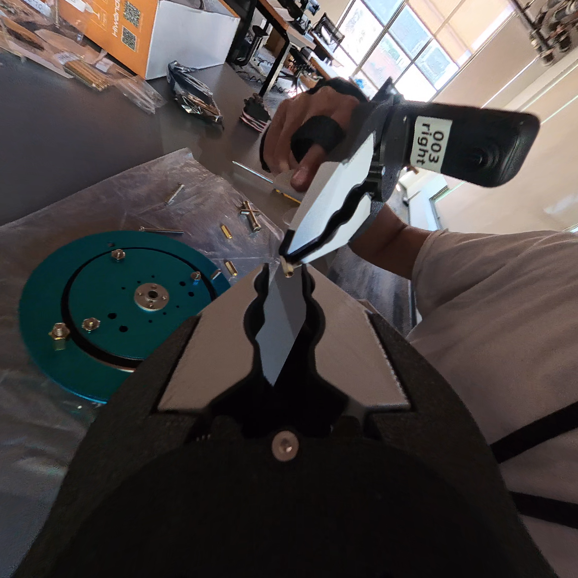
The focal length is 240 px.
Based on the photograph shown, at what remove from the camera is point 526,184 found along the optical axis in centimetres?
267.2

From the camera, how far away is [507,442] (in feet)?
0.735

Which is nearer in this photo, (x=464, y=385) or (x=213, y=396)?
(x=213, y=396)

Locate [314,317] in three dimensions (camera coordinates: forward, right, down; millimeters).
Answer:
(104, 11, 12)

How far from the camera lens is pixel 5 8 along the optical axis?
9.67 inches

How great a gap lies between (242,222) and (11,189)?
189mm

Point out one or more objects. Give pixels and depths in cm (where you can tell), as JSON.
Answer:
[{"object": "clear plastic sheet", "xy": [150, 187]}, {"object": "foil bag", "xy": [194, 94], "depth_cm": 35.3}, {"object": "teal round disc", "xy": [103, 315], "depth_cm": 13.9}, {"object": "small cross wrench", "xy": [250, 215], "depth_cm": 30.6}, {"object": "small brass standoff", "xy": [288, 270], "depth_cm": 14.8}]

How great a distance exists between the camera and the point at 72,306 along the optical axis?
13.3 centimetres

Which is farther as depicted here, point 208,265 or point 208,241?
point 208,241

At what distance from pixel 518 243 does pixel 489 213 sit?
11.056 ft

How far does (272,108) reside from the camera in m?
3.001

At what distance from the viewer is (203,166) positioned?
0.310 metres

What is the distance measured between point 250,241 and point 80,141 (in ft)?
0.582

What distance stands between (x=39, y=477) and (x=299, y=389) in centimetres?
16.7

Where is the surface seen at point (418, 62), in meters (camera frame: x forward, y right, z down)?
(4.408, 2.361, -4.123)

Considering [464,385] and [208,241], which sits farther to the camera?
[464,385]

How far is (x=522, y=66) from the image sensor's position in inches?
157.87

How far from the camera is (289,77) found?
3.726m
